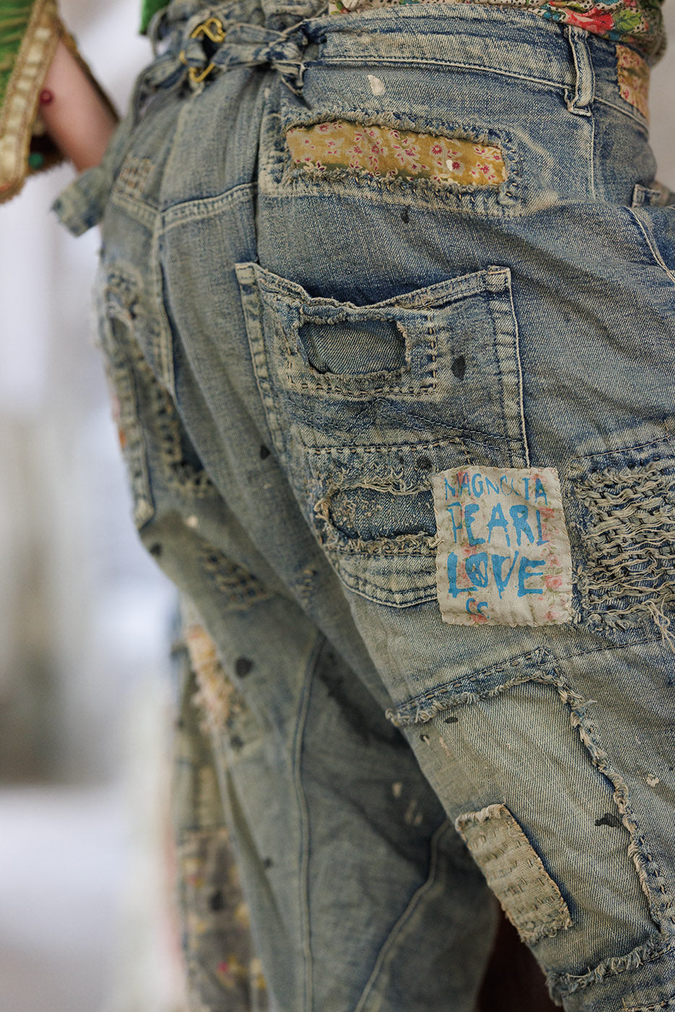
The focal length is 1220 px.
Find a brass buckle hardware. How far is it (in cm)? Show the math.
Pixel: (214, 37)
Edge pixels: (192, 83), (215, 17)
Size in the image = √((215 - 192)² + (83 - 17)²) = 70 px
Actual size ≈ 4.2 cm
Depth = focal length · actual size / size in the image = 1220 · 4.2 / 70 = 73.2 cm
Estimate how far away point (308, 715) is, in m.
0.837
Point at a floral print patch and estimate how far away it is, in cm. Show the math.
Pixel: (394, 154)
Edge pixels: (286, 139), (505, 168)
Size in the image = √((505 - 286)² + (168 - 139)²) = 221 px
Actual size ≈ 12.1 cm
Depth = focal length · actual size / size in the image = 1220 · 12.1 / 221 = 66.8 cm
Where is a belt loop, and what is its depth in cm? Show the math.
Pixel: (580, 72)
Edge pixels: (575, 25), (582, 116)
Size in the image = √((582 - 575)² + (116 - 25)²) = 91 px
Actual size ≈ 5.0 cm
Depth = focal length · actual size / size in the image = 1220 · 5.0 / 91 = 67.0 cm
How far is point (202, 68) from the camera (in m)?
0.752
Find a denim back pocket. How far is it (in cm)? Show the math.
Pixel: (386, 412)
Edge pixels: (386, 300), (386, 603)
Size in the image = 603 - 300 = 303 px
Actual size ≈ 16.9 cm
Depth = focal length · actual size / size in the image = 1220 · 16.9 / 303 = 68.0 cm
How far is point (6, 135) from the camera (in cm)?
79.0
